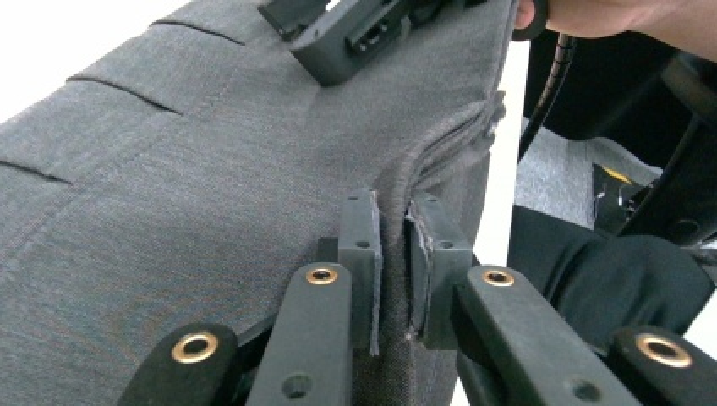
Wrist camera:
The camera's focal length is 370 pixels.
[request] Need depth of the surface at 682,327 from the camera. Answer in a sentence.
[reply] By my estimate, the surface at 682,327 is 0.265 metres from the camera.
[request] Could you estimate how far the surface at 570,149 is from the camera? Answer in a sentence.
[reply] The camera is separated from the surface at 570,149 by 1.455 metres.
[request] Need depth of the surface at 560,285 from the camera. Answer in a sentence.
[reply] By my estimate, the surface at 560,285 is 0.296 metres from the camera.
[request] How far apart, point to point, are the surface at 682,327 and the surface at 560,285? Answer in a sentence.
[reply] The estimated distance from the surface at 560,285 to the surface at 682,327 is 0.082 metres.
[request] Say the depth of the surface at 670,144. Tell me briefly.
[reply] The camera depth at the surface at 670,144 is 1.254 metres.
